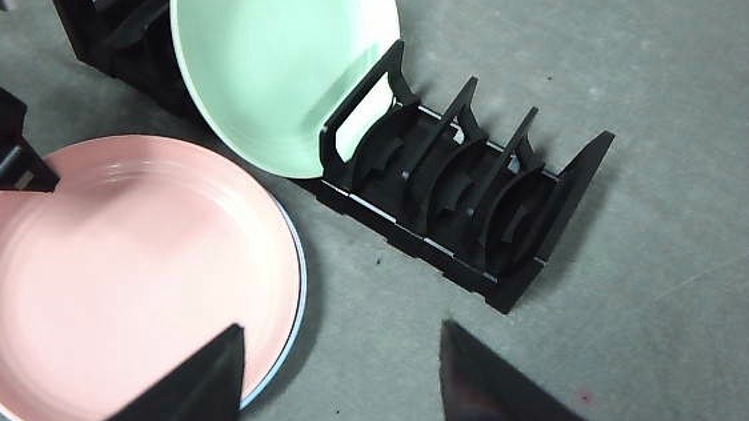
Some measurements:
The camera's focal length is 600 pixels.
Compute the displacement from the fingertips to the green plate at pixel <271, 27> in the end-effector frame. Roughly is fine. Reply in plain English. -> 5 cm left, 3 cm up and 34 cm forward, gripper frame.
How big is the sideways gap from the hand to the pink plate at pixel <117, 280>, and which way? Roughly is fine. Reply in plain English. -> Something like 15 cm left.
